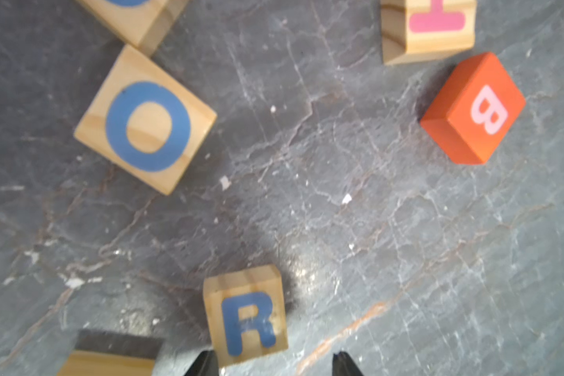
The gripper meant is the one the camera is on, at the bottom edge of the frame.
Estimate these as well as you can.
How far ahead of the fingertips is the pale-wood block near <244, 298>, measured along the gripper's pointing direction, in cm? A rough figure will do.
1 cm

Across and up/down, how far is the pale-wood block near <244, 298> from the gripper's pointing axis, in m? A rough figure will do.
Left 0.01 m; up 0.02 m

